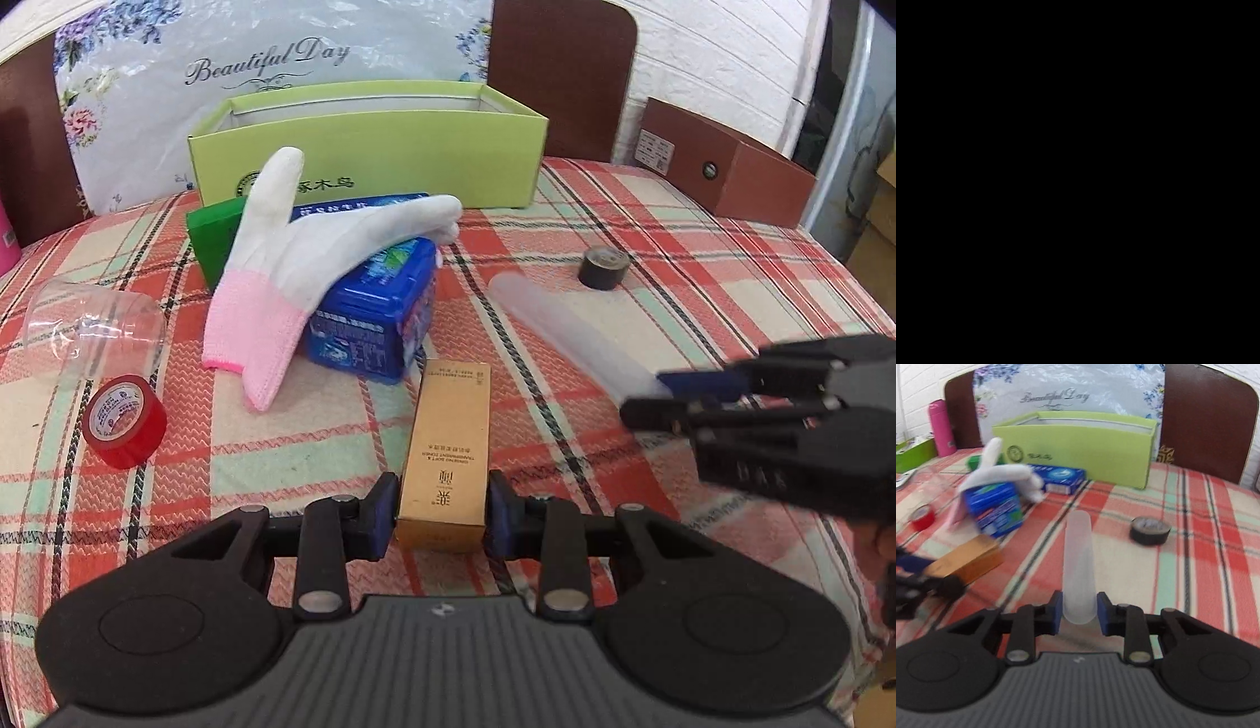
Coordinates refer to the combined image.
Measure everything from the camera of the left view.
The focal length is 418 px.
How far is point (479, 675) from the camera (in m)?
0.045
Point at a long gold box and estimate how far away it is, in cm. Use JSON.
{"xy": [448, 448], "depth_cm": 14.8}
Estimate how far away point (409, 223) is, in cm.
18.1
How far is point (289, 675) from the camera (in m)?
0.042
